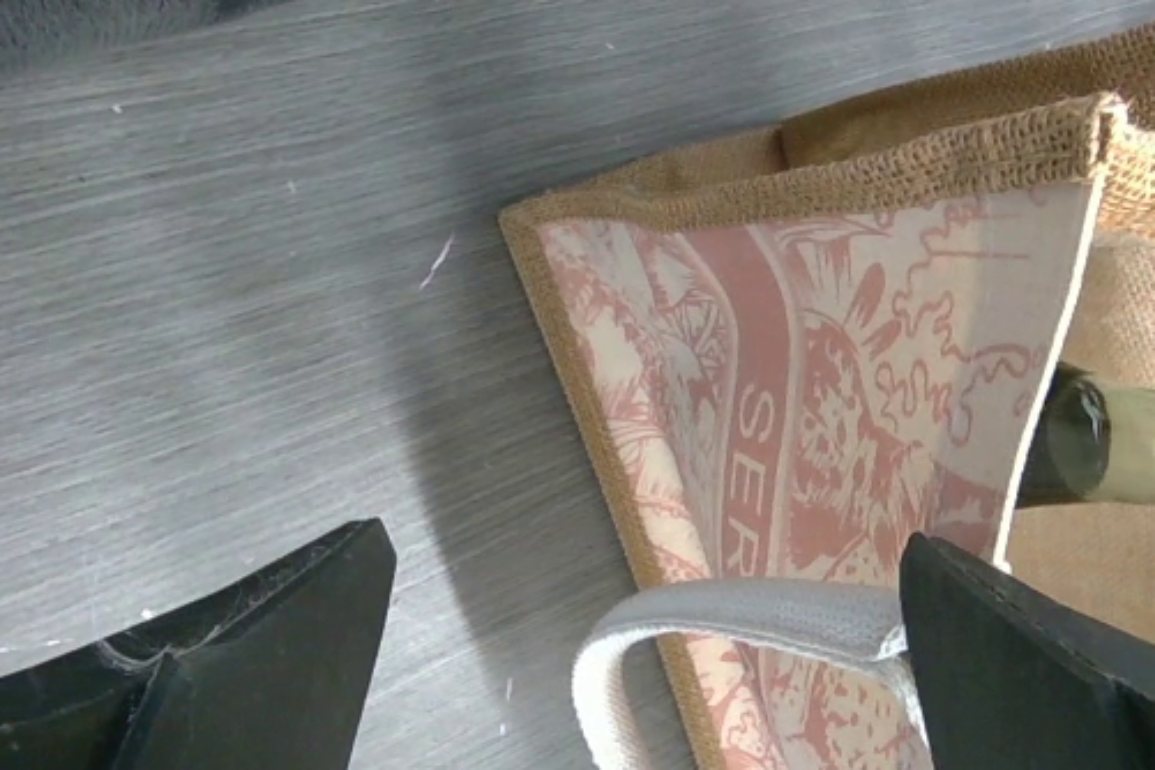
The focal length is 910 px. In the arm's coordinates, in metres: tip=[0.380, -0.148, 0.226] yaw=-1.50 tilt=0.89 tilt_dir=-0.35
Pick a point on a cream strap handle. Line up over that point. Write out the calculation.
Cream strap handle: at (844, 623)
Where the gripper would land: (391, 437)
Offset right in the image ≈ 0.042 m
Offset up in the image ≈ -0.019 m
Image right, in the arm's axes = (cos(yaw), sin(yaw)) = (cos(-1.50), sin(-1.50)) = (0.071, -0.997)
Image up, in the arm's axes = (-sin(yaw), cos(yaw)) = (0.997, 0.071)
Move = offset right × image right + offset up × image up = 0.042 × (0.071, -0.997) + (-0.019) × (0.997, 0.071) = (-0.016, -0.043) m
Target = tip + move = (0.380, -0.148) + (-0.016, -0.043) = (0.364, -0.191) m
Distance to move = √((-0.016)² + (-0.043)²) = 0.046 m
Already lined up (within 0.02 m)? 0.046 ≥ 0.02, so no
